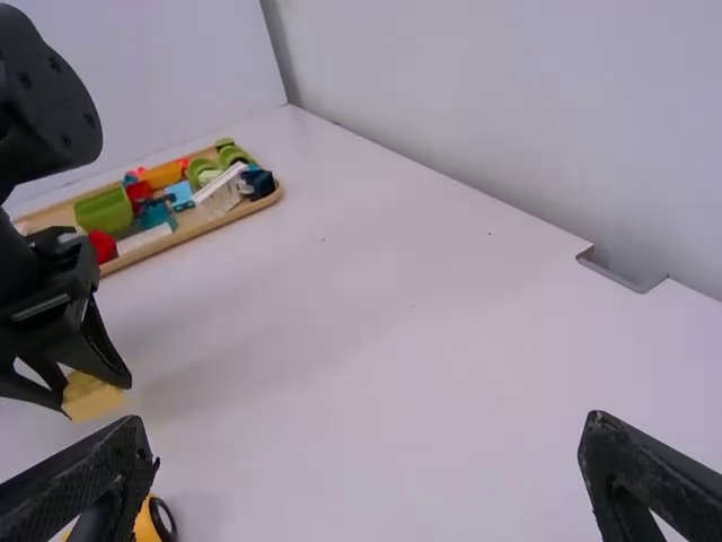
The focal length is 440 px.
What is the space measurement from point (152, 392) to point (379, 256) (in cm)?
23.3

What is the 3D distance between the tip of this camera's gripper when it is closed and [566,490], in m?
0.200

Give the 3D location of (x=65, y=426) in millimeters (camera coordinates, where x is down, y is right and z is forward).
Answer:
(116, -229, 338)

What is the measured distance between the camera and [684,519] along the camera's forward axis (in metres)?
0.065

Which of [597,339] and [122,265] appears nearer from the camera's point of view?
[597,339]

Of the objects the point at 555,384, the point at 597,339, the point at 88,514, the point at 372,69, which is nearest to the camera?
the point at 88,514

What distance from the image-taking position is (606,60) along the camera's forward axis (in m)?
0.341

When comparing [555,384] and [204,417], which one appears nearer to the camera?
[555,384]

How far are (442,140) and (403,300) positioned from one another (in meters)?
0.274

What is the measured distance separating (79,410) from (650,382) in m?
0.374

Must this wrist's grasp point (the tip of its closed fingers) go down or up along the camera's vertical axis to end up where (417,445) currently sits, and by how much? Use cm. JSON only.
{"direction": "down", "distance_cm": 7.1}

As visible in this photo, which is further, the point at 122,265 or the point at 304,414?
the point at 122,265

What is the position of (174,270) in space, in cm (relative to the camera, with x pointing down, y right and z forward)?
(-0.6, -20.8, 48.9)

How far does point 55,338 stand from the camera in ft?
0.810

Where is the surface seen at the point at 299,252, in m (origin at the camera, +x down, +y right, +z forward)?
(-0.025, -0.067, 0.472)

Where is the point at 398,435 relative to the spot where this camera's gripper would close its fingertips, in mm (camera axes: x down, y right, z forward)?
(67, 23, 189)

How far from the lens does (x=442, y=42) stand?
19.26 inches

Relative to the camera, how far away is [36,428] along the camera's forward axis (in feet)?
1.124

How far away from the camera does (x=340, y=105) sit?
774mm

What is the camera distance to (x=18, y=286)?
23.8 cm

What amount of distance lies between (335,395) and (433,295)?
0.409 ft

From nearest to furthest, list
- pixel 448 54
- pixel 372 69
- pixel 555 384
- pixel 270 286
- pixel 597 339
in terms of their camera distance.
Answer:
pixel 555 384 < pixel 597 339 < pixel 270 286 < pixel 448 54 < pixel 372 69

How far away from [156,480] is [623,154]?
42.8 centimetres

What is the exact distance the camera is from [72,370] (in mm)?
299

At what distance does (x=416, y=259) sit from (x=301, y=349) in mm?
143

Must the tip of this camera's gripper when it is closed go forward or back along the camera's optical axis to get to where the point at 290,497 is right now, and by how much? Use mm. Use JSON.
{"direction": "forward", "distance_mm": 169}

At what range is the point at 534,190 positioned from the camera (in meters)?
0.466
